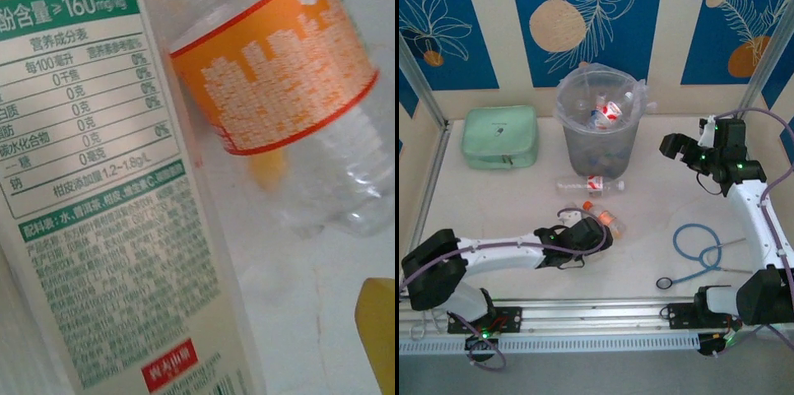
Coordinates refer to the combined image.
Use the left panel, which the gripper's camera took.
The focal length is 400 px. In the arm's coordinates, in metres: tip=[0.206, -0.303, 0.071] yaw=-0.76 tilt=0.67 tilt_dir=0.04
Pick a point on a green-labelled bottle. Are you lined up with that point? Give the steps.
Green-labelled bottle: pixel (77, 212)
Spot straight below the gripper: (155, 299)
Error right in the image: about -0.021 m
Error up in the image: about 0.023 m
Image right, in the arm's axes = (cos(yaw), sin(yaw)) = (cos(-0.76), sin(-0.76)) = (0.725, -0.689)
Image up, in the arm's axes = (-sin(yaw), cos(yaw)) = (0.689, 0.725)
Move = error right * image right + error up * image up = -0.021 * (0.725, -0.689) + 0.023 * (0.689, 0.725) = (0.001, 0.031) m
Goal = tip + move = (0.206, -0.303) + (0.001, 0.031) = (0.207, -0.272) m
Length of the move = sqrt(0.001^2 + 0.031^2) = 0.031 m
Lined up (within 0.02 m)? 0.031 >= 0.02, so no
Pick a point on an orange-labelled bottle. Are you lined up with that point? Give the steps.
Orange-labelled bottle: pixel (281, 60)
Spot straight below the gripper: (155, 299)
Error right in the image: about 0.040 m
Error up in the image: about 0.060 m
Image right, in the arm's axes = (cos(yaw), sin(yaw)) = (cos(-0.76), sin(-0.76)) = (0.725, -0.689)
Image up, in the arm's axes = (-sin(yaw), cos(yaw)) = (0.689, 0.725)
Move = error right * image right + error up * image up = 0.040 * (0.725, -0.689) + 0.060 * (0.689, 0.725) = (0.070, 0.016) m
Goal = tip + move = (0.206, -0.303) + (0.070, 0.016) = (0.276, -0.287) m
Length of the move = sqrt(0.070^2 + 0.016^2) = 0.072 m
Lined up (within 0.02 m)? 0.072 >= 0.02, so no
